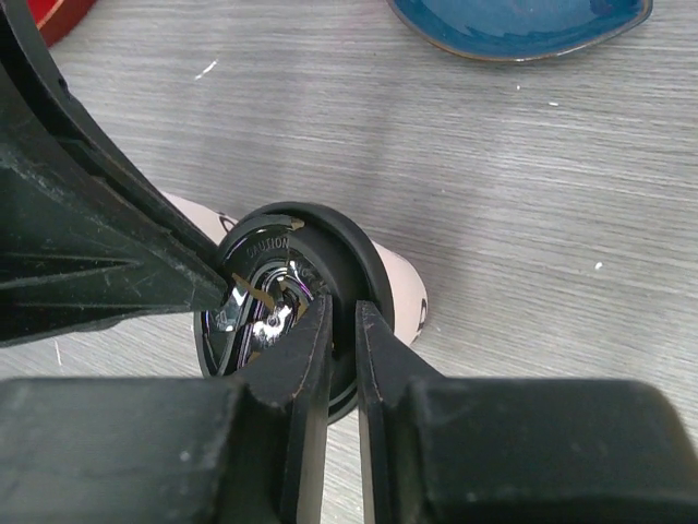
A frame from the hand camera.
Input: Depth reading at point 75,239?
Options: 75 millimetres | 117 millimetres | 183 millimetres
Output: 117 millimetres
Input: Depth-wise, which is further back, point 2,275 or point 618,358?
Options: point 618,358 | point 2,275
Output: point 618,358
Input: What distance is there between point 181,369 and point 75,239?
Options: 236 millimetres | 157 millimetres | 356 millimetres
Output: 236 millimetres
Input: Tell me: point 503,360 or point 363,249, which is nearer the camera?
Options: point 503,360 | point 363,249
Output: point 363,249
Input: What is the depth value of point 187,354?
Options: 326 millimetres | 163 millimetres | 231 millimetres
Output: 326 millimetres
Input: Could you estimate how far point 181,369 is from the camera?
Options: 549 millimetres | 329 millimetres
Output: 329 millimetres
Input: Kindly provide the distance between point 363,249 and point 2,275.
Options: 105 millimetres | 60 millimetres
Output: 105 millimetres
